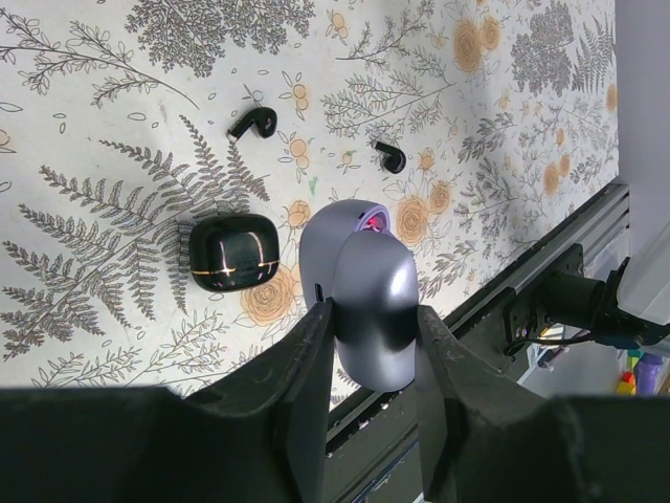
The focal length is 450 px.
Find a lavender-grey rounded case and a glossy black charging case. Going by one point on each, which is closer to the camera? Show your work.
Lavender-grey rounded case: at (357, 252), depth ≈ 13.6 cm
Glossy black charging case: at (233, 252), depth ≈ 25.4 cm
Comparison: 13.6 < 25.4
Answer: lavender-grey rounded case
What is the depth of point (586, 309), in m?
0.519
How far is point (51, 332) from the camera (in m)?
0.218
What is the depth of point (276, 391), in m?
0.076
